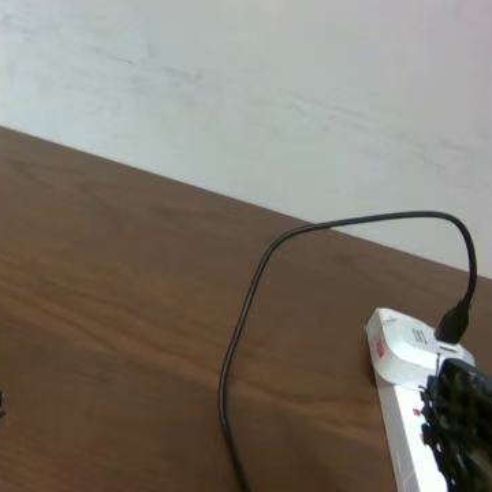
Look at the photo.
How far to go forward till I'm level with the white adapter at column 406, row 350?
It's 193 mm.
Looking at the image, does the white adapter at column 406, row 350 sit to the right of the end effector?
Yes
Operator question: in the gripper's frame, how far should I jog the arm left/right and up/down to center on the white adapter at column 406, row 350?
Go 150 mm right and 136 mm down.
